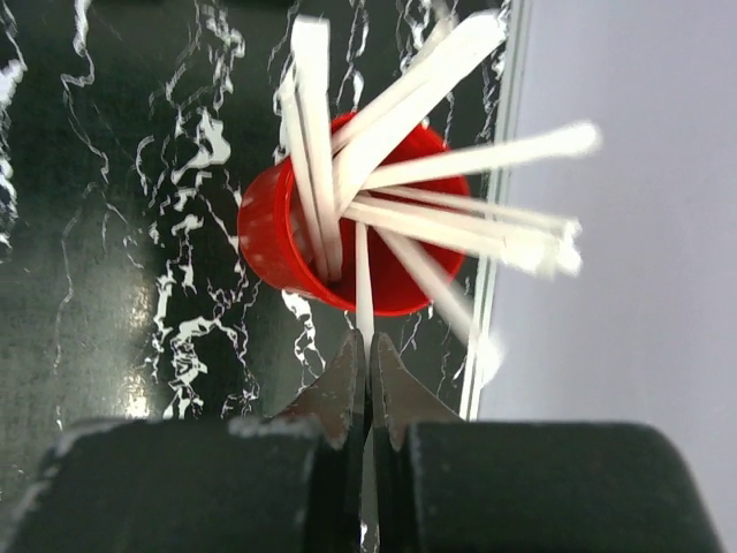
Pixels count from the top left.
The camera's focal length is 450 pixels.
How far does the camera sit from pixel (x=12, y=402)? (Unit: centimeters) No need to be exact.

Pixel (x=12, y=402) sits about 30 centimeters away.

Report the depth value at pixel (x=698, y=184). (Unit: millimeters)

Its depth is about 325 millimeters.

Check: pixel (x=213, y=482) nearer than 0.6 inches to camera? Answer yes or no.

no

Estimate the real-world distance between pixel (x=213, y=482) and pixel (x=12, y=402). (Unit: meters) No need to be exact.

Close to 0.36 meters.

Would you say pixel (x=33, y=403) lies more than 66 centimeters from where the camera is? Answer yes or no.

no

